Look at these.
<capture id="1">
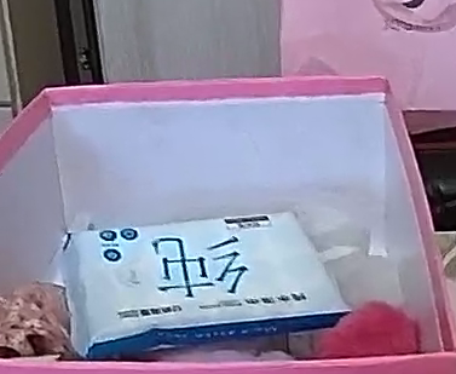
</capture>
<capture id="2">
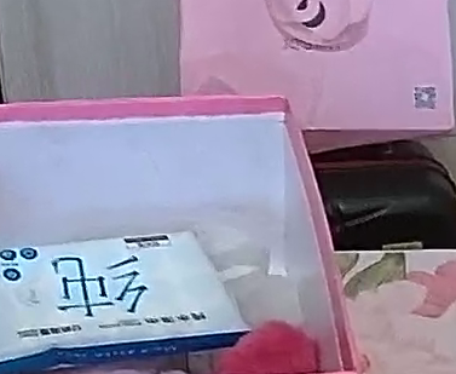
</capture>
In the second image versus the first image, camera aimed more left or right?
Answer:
right
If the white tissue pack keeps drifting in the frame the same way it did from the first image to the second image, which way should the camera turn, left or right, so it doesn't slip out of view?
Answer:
left
